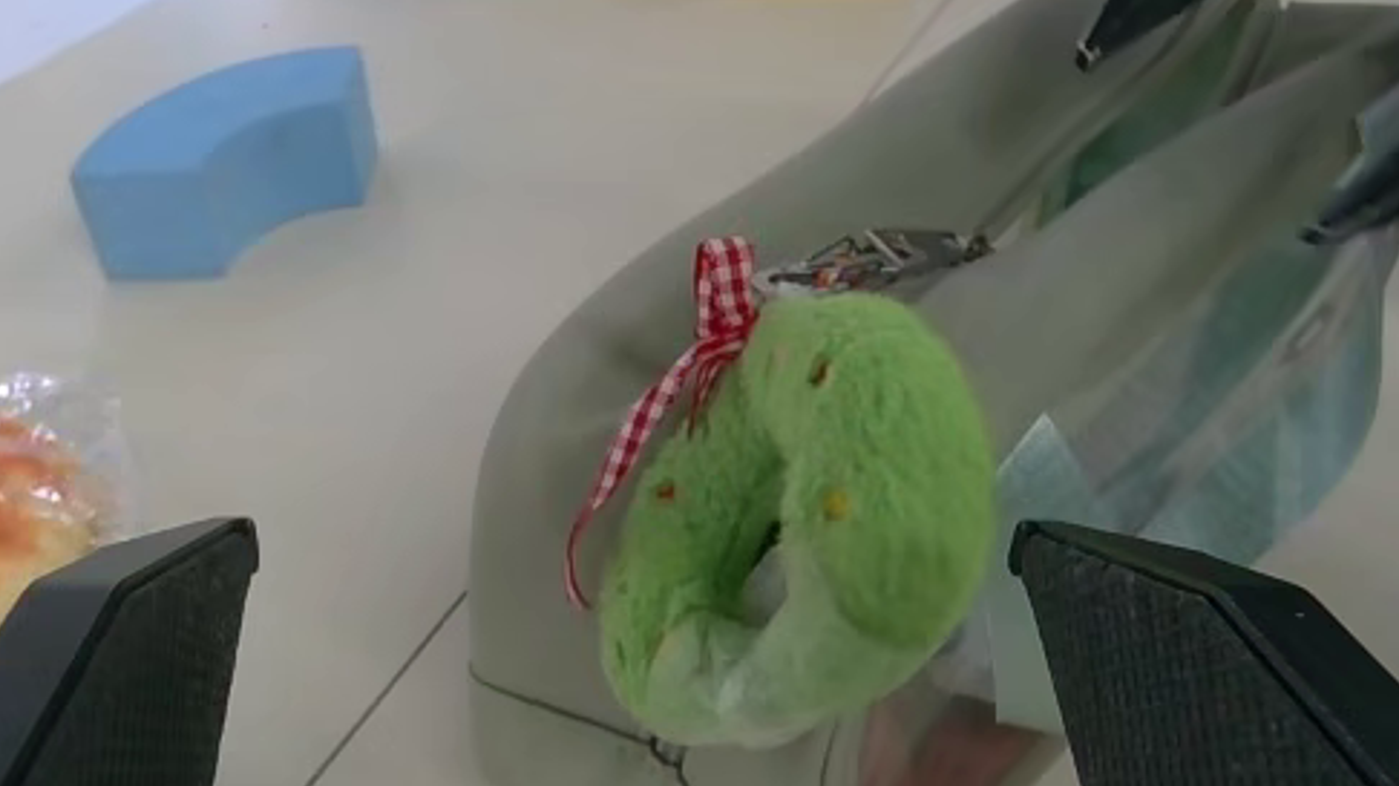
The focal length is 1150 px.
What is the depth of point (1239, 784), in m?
0.071
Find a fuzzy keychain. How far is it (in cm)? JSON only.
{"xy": [833, 447], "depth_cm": 12.5}
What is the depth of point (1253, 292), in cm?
18.9
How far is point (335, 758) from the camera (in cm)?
30.5
